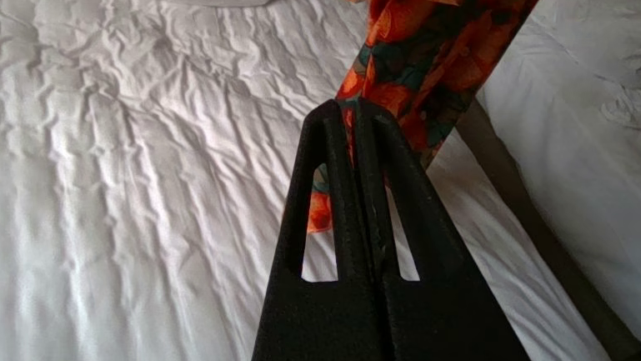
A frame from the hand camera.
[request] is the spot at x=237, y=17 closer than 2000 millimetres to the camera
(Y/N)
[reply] Y
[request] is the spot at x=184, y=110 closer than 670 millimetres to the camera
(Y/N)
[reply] N
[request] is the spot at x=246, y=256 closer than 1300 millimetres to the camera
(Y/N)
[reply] Y
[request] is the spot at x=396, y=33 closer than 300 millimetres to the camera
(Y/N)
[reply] N
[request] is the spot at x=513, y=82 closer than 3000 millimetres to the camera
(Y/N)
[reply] Y
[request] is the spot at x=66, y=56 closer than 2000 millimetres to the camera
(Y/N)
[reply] Y
